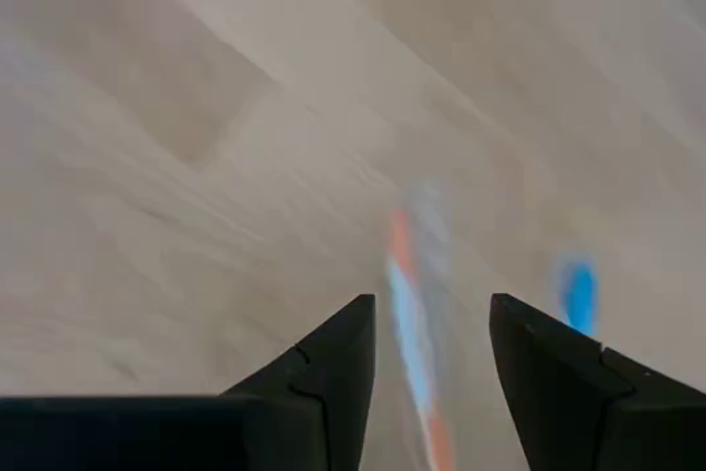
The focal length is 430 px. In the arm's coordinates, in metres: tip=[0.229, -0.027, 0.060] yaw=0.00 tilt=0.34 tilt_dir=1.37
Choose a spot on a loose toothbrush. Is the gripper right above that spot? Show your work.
Loose toothbrush: at (409, 308)
Going straight down, the gripper lands at: (404, 277)
Error right in the image: about 0.002 m
Error up in the image: about -0.013 m
Image right, in the arm's axes = (cos(yaw), sin(yaw)) = (cos(0.00), sin(0.00)) = (1.000, 0.000)
Image up, in the arm's axes = (-sin(yaw), cos(yaw)) = (0.000, 1.000)
Move = error right * image right + error up * image up = 0.002 * (1.000, 0.000) + (-0.013) * (0.000, 1.000) = (0.002, -0.013) m
New position = tip + move = (0.229, -0.027) + (0.002, -0.013) = (0.231, -0.040) m
Length of the move = sqrt(0.002^2 + (-0.013)^2) = 0.013 m
Lined up (within 0.02 m)? 0.013 < 0.02, so yes
